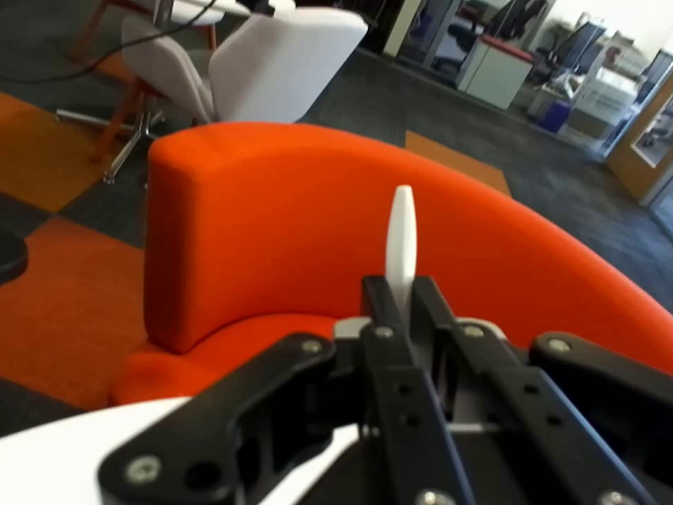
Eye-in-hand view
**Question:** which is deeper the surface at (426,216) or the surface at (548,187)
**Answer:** the surface at (548,187)

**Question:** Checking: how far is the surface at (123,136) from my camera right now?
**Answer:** 224 cm

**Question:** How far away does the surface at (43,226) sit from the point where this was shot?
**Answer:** 161 cm

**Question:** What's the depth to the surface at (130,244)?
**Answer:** 171 cm

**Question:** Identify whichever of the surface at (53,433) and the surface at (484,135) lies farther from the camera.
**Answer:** the surface at (484,135)

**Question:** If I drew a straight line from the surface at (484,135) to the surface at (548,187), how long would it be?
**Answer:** 84 cm

